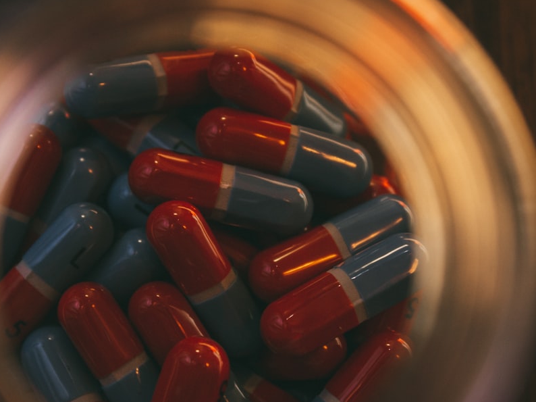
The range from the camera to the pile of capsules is 113 mm.
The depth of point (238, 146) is 118 mm.
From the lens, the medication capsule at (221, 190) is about 116 mm away.
